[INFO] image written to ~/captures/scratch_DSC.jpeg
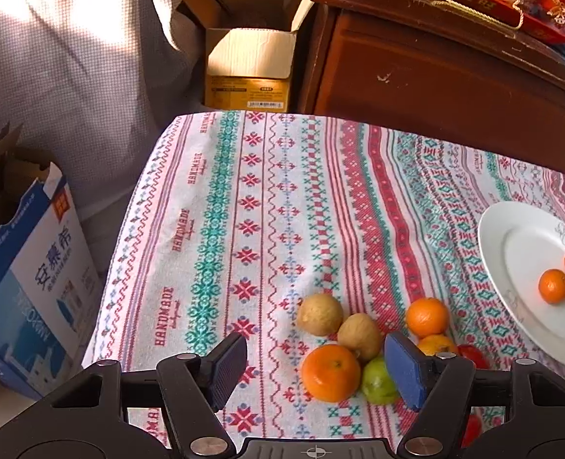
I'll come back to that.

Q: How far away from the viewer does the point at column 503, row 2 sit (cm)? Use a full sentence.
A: The distance between the lens and the point at column 503, row 2 is 41.6 cm.
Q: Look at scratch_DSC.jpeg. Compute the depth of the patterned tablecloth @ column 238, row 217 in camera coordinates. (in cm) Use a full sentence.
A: The range from the camera to the patterned tablecloth @ column 238, row 217 is 28.5 cm.
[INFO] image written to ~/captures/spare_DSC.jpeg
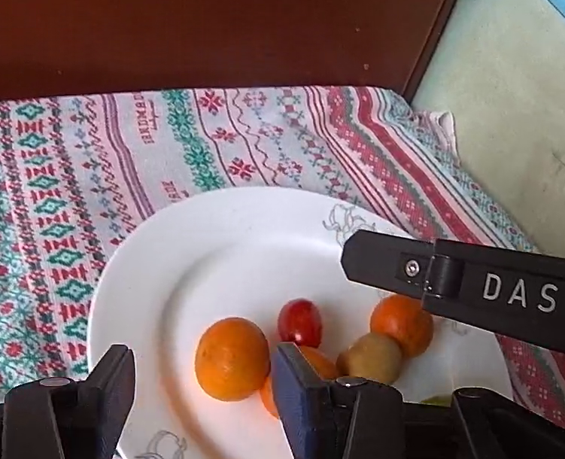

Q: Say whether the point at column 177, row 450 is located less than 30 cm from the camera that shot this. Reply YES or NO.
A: YES
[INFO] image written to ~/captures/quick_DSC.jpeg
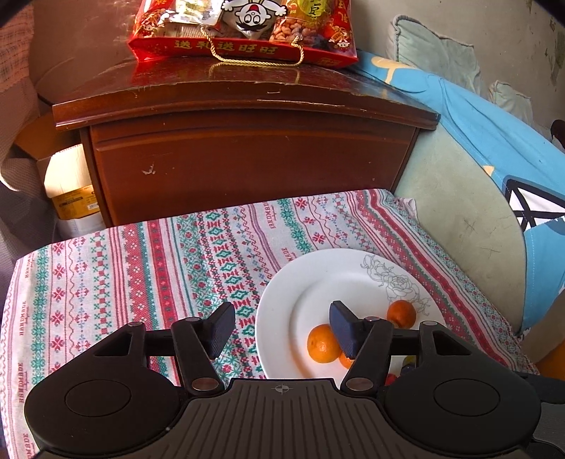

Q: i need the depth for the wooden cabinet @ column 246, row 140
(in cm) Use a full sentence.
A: Relative to the camera, the wooden cabinet @ column 246, row 140 sits at a depth of 27.2 cm.
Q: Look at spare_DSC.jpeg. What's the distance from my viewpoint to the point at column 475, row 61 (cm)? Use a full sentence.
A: The distance from the camera to the point at column 475, row 61 is 41.8 cm.
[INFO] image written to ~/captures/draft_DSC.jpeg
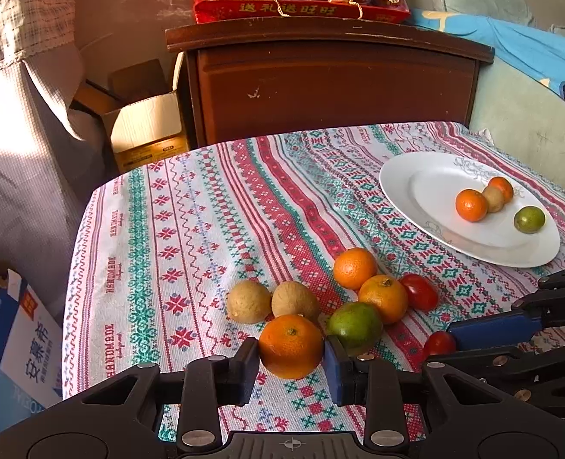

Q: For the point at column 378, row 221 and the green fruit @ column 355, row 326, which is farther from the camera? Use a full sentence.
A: Of the point at column 378, row 221 and the green fruit @ column 355, row 326, the camera is farther from the point at column 378, row 221.
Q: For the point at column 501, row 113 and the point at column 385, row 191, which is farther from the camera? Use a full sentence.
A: Of the point at column 501, row 113 and the point at column 385, row 191, the camera is farther from the point at column 501, row 113.
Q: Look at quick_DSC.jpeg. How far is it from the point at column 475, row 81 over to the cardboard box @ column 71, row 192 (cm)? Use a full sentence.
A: The vector from the point at column 475, row 81 to the cardboard box @ column 71, row 192 has a length of 111.6 cm.
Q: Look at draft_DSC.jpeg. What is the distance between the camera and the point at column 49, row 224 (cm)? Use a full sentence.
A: The point at column 49, row 224 has a depth from the camera of 39.2 cm.
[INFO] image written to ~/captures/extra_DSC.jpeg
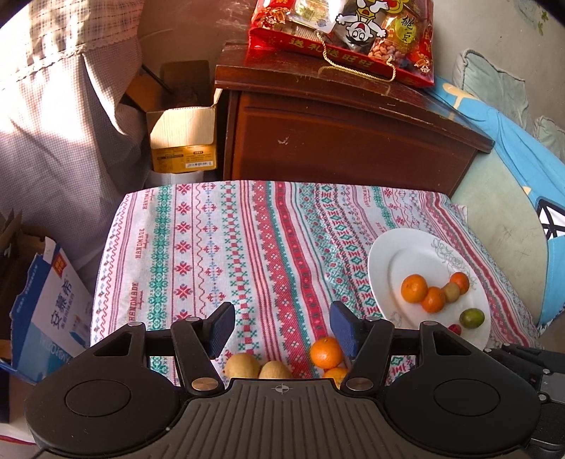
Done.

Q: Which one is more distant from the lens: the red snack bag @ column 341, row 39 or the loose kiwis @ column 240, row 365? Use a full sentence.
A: Measured from the camera, the farther of the red snack bag @ column 341, row 39 and the loose kiwis @ column 240, row 365 is the red snack bag.
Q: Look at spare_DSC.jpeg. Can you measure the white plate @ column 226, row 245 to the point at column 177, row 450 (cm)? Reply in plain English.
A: Straight-line distance, the white plate @ column 226, row 245 to the point at column 177, row 450: 11.5 cm.
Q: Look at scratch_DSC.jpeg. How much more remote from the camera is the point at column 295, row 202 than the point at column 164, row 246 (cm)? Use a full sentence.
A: Behind the point at column 164, row 246, at a greater camera distance, sits the point at column 295, row 202, by 5.7 cm.
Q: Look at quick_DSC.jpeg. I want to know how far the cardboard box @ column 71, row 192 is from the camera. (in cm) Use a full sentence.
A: The distance between the lens and the cardboard box @ column 71, row 192 is 34.1 cm.
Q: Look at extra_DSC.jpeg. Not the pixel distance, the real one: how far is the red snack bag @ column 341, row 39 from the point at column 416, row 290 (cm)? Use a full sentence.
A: The distance separating the red snack bag @ column 341, row 39 and the point at column 416, row 290 is roughly 45.5 cm.
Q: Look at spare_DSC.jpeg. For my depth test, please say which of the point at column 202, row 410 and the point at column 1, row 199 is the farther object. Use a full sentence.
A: Checking the point at column 202, row 410 against the point at column 1, row 199, the farther from the camera turns out to be the point at column 1, row 199.
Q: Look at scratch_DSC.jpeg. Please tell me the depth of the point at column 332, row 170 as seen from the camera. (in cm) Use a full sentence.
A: From the lens, the point at column 332, row 170 is about 34.3 cm away.
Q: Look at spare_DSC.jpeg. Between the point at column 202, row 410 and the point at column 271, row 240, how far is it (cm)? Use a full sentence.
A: The estimated distance from the point at column 202, row 410 to the point at column 271, row 240 is 10.6 cm.
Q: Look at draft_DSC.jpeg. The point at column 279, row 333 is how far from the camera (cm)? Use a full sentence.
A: The camera is separated from the point at column 279, row 333 by 13.8 cm.
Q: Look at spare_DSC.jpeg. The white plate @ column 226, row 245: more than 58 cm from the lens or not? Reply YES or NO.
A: NO
